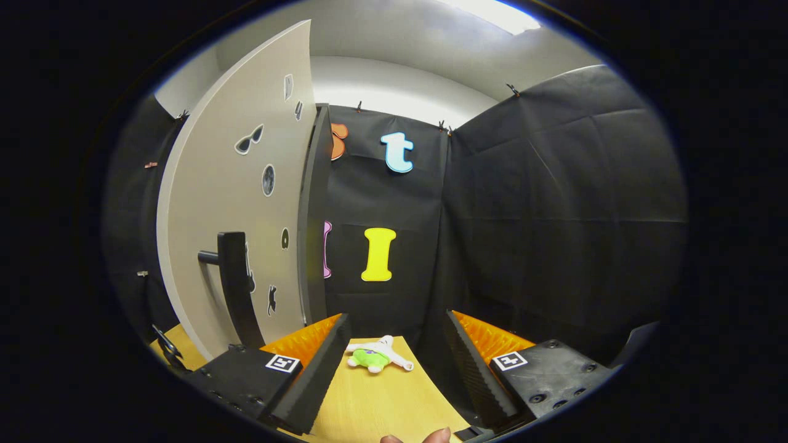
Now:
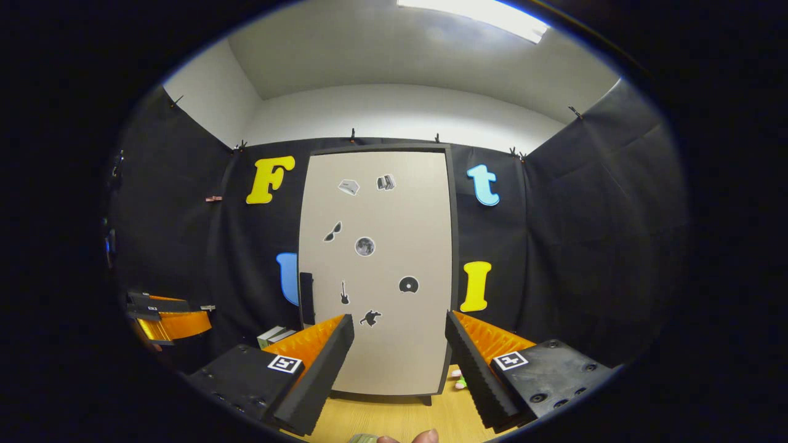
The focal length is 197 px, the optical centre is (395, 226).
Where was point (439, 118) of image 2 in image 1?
[371, 83]
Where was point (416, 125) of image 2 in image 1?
[343, 86]
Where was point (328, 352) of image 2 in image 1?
on the gripper
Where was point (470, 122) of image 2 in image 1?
[403, 91]
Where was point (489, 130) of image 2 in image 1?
[422, 101]
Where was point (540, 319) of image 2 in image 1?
[456, 300]
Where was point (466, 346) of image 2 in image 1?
on the gripper
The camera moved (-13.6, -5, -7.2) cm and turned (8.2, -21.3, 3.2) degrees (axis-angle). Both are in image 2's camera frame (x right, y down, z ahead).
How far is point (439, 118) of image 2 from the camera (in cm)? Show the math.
In image 1: (371, 83)
Lens distortion: too large to triangulate
Estimated depth ≈ 116.2 cm
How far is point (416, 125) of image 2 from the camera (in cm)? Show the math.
In image 1: (343, 86)
Lens distortion: too large to triangulate
Estimated depth ≈ 112.0 cm
